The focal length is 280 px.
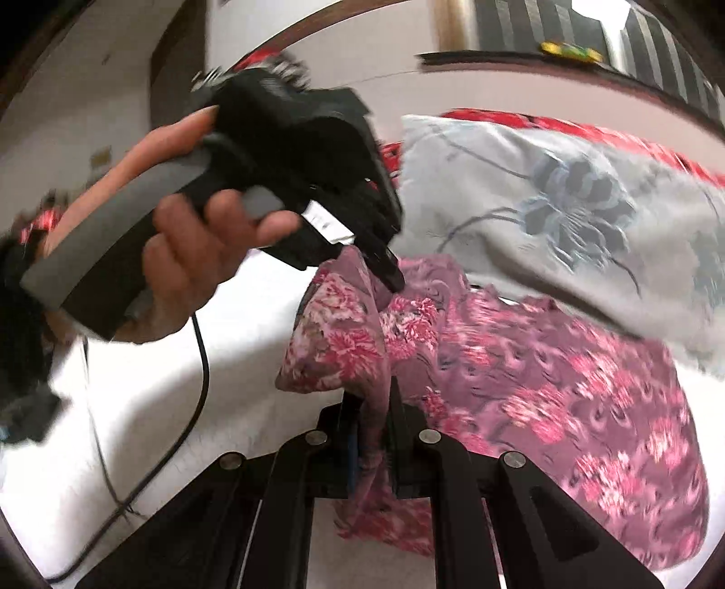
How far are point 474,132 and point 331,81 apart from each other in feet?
2.43

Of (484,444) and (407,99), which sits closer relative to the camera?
(484,444)

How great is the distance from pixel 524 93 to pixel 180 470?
0.89 meters

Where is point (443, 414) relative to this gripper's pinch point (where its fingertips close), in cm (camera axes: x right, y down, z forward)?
(4.5, 2.9, 2.7)

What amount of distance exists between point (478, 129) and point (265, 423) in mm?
455

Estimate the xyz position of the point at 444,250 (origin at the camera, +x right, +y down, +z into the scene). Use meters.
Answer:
(0.109, -0.079, 0.374)

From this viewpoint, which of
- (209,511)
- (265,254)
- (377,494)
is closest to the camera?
(209,511)

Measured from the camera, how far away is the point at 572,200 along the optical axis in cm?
26.4

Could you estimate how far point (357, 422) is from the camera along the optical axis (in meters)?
0.09

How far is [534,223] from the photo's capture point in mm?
298

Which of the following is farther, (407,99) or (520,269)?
(407,99)

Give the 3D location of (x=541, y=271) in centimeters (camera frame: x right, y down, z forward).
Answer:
(22.0, -4.5, 29.9)

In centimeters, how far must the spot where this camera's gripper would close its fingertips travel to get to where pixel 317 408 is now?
11.6

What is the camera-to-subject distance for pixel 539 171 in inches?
11.23

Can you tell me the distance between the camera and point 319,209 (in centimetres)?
65.1

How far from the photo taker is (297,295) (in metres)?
0.40

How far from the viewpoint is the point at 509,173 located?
1.010 feet

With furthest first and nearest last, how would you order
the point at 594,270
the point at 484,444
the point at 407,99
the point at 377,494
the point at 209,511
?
the point at 407,99, the point at 594,270, the point at 484,444, the point at 377,494, the point at 209,511

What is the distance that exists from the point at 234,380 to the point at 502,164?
1.379 feet

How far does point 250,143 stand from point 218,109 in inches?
0.86

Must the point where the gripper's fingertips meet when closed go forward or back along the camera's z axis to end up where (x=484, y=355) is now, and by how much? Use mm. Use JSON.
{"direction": "forward", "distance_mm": 79}

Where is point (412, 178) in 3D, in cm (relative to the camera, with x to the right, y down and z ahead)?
(6.9, -19.3, 38.3)

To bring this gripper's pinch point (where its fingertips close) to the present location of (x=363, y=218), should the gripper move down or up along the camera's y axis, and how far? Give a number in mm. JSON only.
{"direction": "up", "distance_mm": 86}

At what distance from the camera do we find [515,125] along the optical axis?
0.33 meters

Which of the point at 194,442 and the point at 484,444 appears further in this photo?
the point at 194,442

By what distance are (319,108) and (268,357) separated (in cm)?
25.3

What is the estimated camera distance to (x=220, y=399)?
23.0cm
